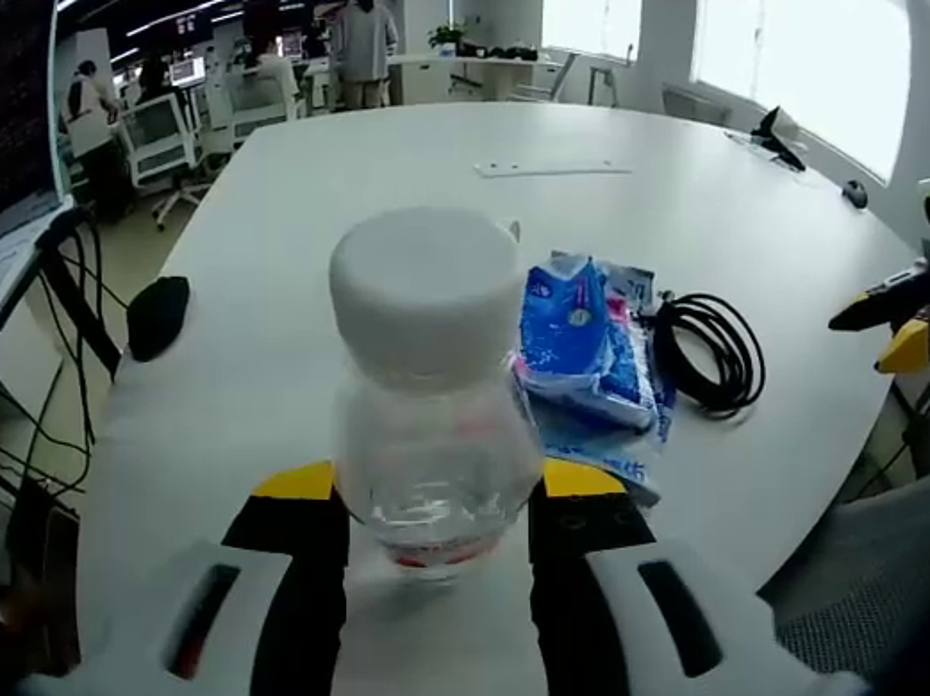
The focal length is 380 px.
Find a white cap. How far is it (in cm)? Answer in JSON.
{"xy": [425, 281], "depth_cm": 5.4}
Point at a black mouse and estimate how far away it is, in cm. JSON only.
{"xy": [156, 313], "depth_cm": 27.4}
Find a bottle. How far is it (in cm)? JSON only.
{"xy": [438, 459], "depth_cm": 7.1}
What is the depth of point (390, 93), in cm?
288.6
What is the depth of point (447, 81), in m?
2.94
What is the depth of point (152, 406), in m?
0.23
